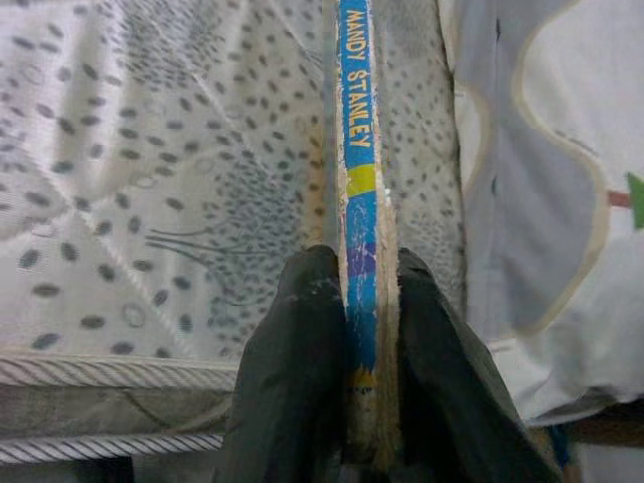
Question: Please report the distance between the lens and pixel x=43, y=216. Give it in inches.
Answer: 7.2 in.

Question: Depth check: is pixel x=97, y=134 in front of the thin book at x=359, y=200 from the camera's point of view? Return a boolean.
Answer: False

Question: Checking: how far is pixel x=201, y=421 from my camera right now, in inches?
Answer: 8.5 in.

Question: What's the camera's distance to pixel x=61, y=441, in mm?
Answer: 198 mm.

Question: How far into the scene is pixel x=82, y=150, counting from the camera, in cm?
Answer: 19.9 cm.

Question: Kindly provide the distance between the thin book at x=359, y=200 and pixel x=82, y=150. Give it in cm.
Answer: 17.6 cm.

